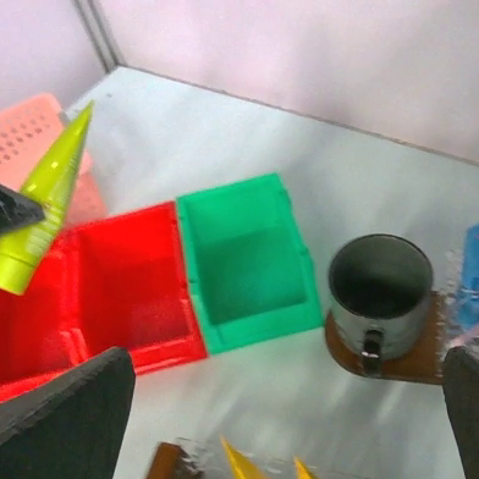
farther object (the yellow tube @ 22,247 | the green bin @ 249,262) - the green bin
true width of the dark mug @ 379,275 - 8.0 cm
